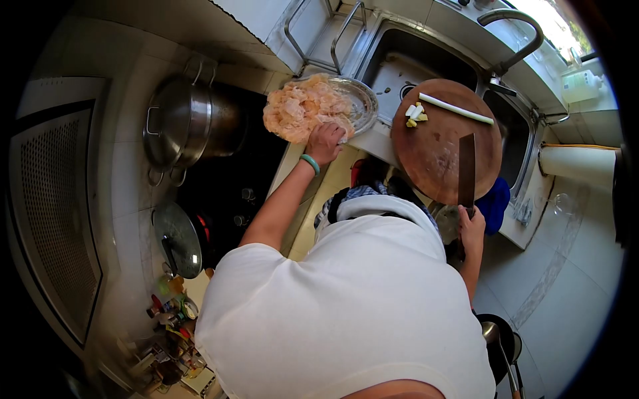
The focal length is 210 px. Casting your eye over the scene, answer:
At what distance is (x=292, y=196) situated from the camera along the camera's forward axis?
472 mm

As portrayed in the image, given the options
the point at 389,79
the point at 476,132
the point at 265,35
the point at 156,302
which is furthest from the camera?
the point at 156,302

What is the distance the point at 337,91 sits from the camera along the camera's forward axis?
1.820ft

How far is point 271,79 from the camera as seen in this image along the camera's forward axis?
61.6cm

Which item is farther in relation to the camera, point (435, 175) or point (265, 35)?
point (435, 175)

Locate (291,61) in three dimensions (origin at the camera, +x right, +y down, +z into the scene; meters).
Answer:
(-0.076, -0.409, 0.517)

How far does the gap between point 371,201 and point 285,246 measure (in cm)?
120.1

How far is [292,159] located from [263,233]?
1.050 ft

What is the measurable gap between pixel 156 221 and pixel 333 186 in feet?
3.815

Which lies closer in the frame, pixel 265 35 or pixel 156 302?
pixel 265 35

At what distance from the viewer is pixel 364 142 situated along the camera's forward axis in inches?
22.89

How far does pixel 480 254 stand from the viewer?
0.322 metres

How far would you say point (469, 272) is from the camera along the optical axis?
313mm

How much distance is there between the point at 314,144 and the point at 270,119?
0.188m

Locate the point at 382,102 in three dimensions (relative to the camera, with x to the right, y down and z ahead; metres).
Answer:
(0.263, -0.380, 0.734)

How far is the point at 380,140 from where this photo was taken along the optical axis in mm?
571

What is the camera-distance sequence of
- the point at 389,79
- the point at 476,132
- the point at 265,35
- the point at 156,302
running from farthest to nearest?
the point at 156,302 > the point at 389,79 > the point at 476,132 > the point at 265,35

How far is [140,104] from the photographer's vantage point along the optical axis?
48.5 cm

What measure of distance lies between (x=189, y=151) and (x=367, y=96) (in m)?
0.514

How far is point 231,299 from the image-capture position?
0.537 ft

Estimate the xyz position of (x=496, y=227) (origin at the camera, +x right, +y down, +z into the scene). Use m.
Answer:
(0.615, 0.105, 0.492)

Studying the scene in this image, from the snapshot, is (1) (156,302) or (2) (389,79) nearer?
(2) (389,79)

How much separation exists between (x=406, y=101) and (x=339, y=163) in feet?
3.120
